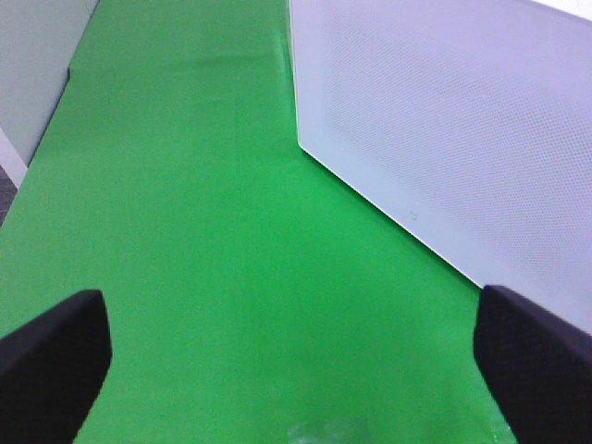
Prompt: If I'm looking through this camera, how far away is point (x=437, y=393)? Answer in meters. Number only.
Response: 0.353

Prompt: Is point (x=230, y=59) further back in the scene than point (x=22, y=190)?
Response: Yes.

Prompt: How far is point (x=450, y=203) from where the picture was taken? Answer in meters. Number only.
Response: 0.390

